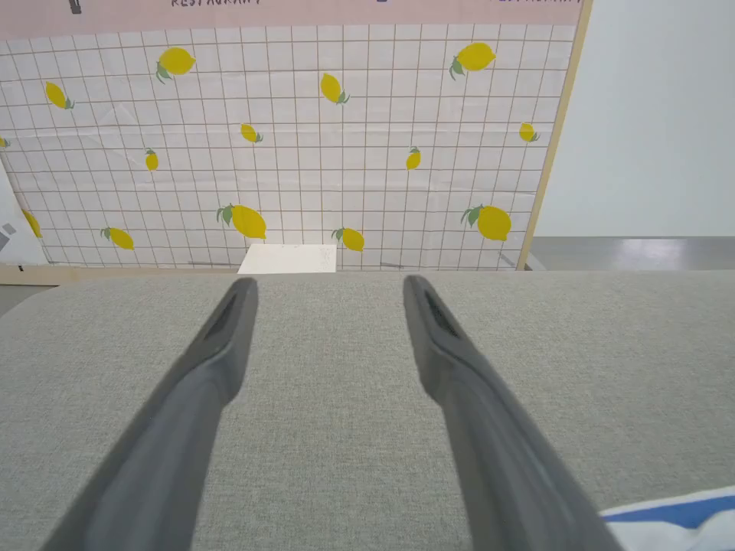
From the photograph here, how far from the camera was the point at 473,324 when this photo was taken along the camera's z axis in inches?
13.22

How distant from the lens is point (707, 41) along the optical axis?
2.958 feet

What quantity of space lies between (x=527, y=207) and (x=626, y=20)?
1.550ft

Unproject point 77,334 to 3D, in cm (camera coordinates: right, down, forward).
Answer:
(-25.9, 5.3, 30.2)

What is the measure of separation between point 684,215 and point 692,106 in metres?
0.310

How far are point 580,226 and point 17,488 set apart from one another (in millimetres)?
1279

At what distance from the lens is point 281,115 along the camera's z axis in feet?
2.444

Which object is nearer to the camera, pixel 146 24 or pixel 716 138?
pixel 146 24

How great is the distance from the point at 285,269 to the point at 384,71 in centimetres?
45.2

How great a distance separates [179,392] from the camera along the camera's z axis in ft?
0.214

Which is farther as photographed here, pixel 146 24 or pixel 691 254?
pixel 691 254

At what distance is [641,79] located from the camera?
36.91 inches

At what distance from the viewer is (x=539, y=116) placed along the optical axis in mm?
794

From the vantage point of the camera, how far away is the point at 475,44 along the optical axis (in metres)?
0.712

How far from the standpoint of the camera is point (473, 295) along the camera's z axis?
0.381 m

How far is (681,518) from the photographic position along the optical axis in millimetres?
198

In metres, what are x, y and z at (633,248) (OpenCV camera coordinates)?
(0.773, -0.082, 1.177)

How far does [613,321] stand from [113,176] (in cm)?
94.2

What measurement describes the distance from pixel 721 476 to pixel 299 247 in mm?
791

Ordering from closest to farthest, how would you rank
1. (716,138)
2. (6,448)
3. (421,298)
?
(421,298) → (6,448) → (716,138)

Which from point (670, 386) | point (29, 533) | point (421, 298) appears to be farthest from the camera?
point (670, 386)

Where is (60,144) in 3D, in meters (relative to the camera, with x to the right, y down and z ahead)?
(-0.683, -0.294, 0.725)

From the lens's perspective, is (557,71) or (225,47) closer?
(225,47)
